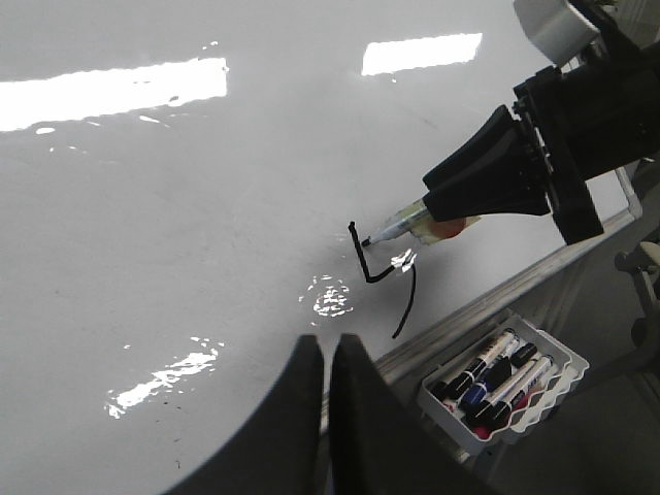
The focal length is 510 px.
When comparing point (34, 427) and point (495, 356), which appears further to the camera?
point (495, 356)

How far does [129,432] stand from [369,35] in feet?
1.13

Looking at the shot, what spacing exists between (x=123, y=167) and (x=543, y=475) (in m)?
1.34

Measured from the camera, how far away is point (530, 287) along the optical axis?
1.548 ft

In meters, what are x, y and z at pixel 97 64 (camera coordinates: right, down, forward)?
(-0.133, -0.093, 0.293)

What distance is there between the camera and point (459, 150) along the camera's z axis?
13.23 inches

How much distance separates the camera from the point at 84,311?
0.26 metres

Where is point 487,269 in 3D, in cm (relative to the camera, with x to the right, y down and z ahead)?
(13.8, 3.8, 45.0)

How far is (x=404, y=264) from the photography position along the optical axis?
1.295 ft

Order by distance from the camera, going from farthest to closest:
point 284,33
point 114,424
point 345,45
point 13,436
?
point 345,45 > point 284,33 > point 114,424 > point 13,436

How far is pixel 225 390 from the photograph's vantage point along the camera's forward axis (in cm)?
29.1

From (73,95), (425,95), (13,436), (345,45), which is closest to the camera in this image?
(13,436)

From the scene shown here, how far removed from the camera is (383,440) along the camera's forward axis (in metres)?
0.07

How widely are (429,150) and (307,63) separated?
131mm

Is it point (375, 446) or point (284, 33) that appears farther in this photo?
point (284, 33)

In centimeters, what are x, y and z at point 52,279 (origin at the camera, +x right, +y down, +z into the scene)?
(-13.9, 2.6, 25.5)

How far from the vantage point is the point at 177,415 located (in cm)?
27.4

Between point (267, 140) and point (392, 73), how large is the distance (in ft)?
0.49

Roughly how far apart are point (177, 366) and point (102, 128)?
0.14 m

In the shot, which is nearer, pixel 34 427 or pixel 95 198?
pixel 34 427

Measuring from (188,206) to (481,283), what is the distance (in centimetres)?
26.2

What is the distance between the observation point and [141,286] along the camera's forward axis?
279mm

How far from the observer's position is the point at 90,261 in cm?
26.7
